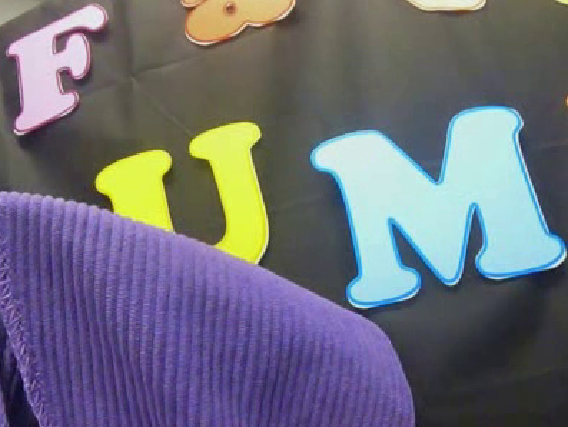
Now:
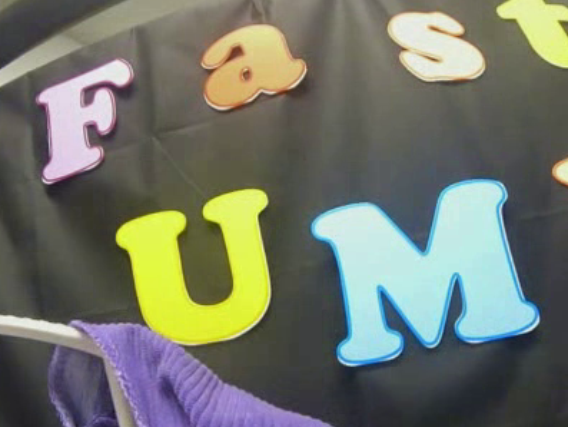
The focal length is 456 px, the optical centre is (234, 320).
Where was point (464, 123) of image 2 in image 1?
[468, 54]
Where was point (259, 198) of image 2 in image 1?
[251, 131]
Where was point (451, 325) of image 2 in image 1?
[471, 260]
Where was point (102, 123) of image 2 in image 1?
[76, 69]
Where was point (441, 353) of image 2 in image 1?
[461, 291]
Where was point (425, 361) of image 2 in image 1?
[444, 301]
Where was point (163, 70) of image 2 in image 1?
[140, 12]
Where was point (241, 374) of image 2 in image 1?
hidden
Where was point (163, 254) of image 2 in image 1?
[148, 196]
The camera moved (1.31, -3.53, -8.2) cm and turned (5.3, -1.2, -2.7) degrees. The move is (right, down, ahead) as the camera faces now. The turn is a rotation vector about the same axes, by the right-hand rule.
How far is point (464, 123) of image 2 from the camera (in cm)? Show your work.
Same point in image 1: (468, 54)
Lens distortion: too large to triangulate
Depth by eye ≈ 72.0 cm
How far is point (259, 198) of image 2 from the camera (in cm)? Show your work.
Same point in image 1: (251, 131)
Lens distortion: too large to triangulate
Depth by eye ≈ 86.6 cm
